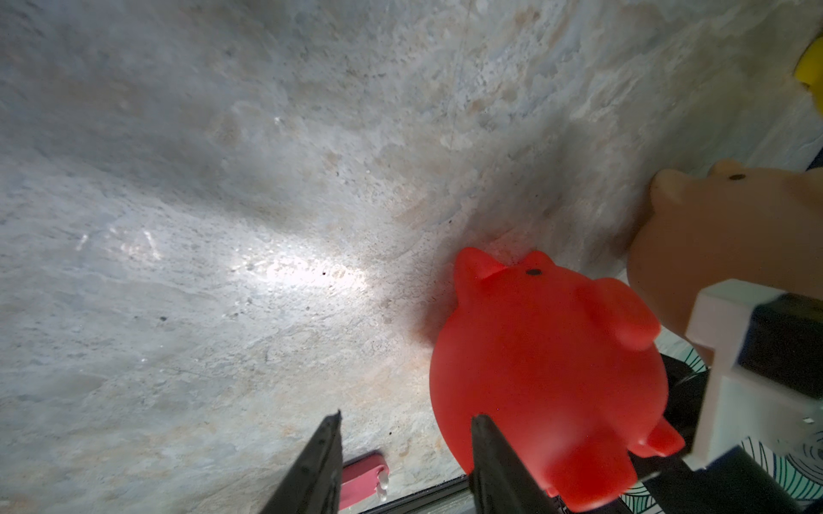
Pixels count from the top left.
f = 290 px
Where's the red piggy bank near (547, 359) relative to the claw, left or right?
Relative to the end effector, the red piggy bank near (547, 359) falls on the right.
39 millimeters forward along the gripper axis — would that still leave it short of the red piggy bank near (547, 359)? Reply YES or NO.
NO
